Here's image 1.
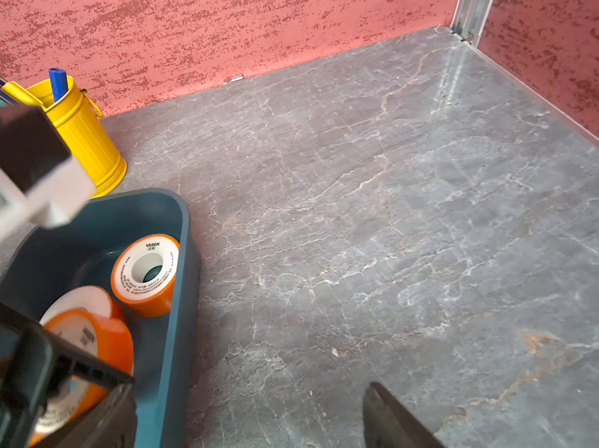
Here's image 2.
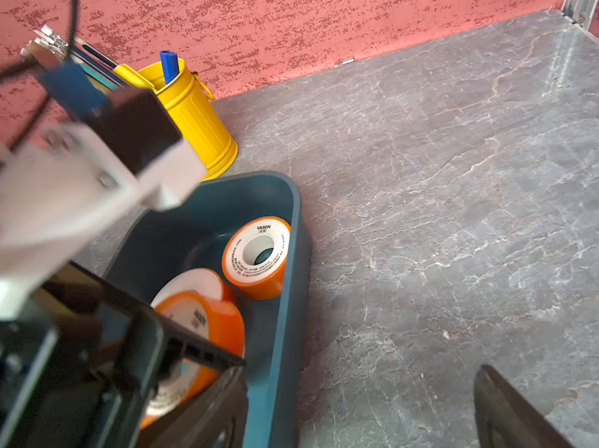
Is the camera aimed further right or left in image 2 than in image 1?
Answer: Left
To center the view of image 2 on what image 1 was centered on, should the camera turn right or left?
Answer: Right
